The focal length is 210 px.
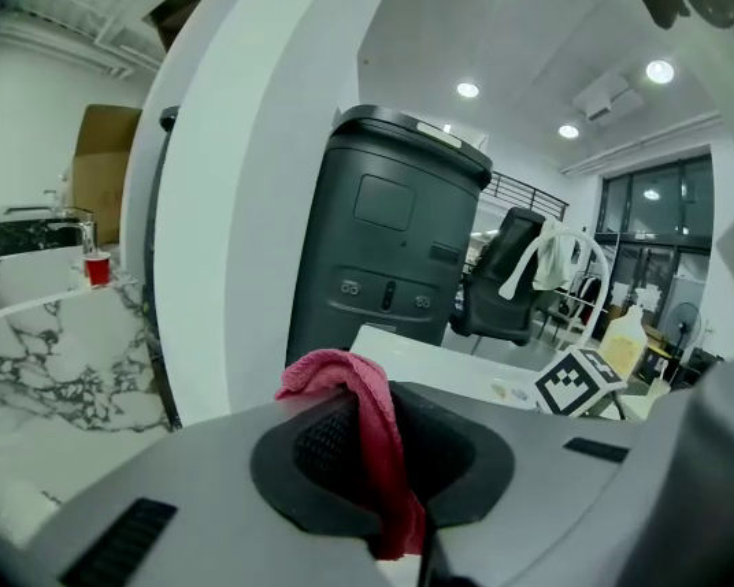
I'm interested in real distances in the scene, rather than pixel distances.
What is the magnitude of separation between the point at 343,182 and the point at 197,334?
0.482 m

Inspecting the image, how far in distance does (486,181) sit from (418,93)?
543.1 cm

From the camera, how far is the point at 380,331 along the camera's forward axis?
1.522ft

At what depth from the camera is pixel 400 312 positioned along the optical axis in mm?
634

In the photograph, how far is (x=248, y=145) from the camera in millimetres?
224

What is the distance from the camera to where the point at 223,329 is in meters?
0.299

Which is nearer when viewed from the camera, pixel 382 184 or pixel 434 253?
pixel 382 184

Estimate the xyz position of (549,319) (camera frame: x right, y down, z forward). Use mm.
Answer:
(2973, 461, 2708)

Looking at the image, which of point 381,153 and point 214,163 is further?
point 381,153

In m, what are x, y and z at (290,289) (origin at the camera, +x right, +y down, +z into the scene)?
(-0.191, -0.009, 0.507)

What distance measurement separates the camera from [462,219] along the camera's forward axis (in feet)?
1.940

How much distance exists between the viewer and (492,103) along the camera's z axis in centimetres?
347.5

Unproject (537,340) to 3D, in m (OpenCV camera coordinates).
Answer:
(2.623, 0.753, 2.626)

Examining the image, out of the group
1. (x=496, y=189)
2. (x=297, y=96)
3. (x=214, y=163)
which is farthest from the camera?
(x=496, y=189)

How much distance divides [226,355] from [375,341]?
0.287 meters

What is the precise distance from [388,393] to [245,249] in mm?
314

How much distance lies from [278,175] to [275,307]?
0.280 meters

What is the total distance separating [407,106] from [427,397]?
6.225 m

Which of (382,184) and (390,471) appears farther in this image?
(382,184)

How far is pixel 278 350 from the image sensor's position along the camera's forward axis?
526mm

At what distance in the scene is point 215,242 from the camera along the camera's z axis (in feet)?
0.856

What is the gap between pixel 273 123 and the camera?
0.246m

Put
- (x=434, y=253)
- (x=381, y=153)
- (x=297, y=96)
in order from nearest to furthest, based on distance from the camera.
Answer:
(x=297, y=96)
(x=381, y=153)
(x=434, y=253)
